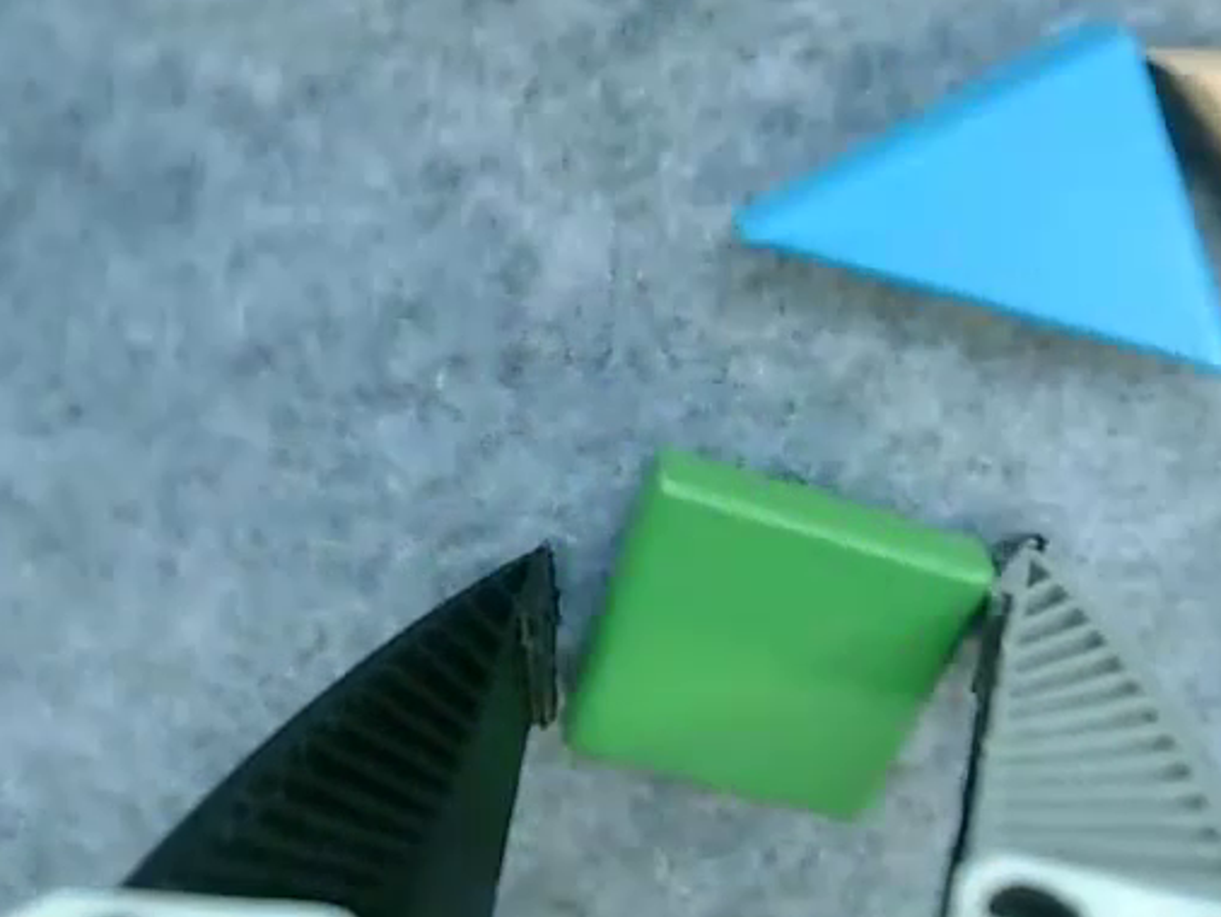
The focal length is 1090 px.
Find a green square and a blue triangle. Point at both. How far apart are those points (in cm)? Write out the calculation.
Green square: at (785, 621), depth ≈ 10.7 cm
Blue triangle: at (1031, 199), depth ≈ 9.0 cm
Gap across the image ≈ 4.2 cm
Depth gap = 10.7 - 9.0 = 1.7 cm
Straight-line distance = sqrt(gap across the image^2 + depth gap^2) = sqrt(4.2^2 + 1.7^2) = 4.5 cm
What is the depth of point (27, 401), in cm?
10.8
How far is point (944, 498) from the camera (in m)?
0.112
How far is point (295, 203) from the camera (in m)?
0.100
